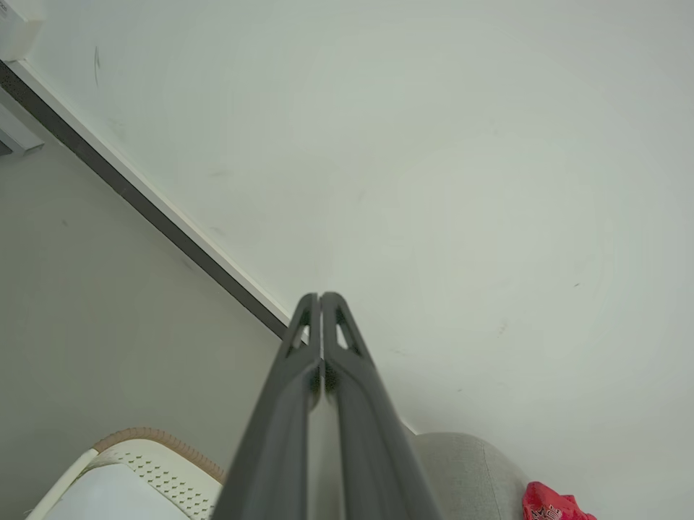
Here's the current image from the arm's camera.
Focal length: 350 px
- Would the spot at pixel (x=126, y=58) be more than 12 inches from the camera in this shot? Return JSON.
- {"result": true}
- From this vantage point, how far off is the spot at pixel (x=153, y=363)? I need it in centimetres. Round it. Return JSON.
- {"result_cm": 54}
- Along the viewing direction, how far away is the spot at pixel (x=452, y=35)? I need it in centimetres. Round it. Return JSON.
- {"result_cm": 53}
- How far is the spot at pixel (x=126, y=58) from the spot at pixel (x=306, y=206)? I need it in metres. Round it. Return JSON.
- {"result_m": 0.39}
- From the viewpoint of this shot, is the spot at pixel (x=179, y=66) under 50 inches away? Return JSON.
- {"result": true}
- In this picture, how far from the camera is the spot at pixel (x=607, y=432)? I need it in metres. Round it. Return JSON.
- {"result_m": 0.93}
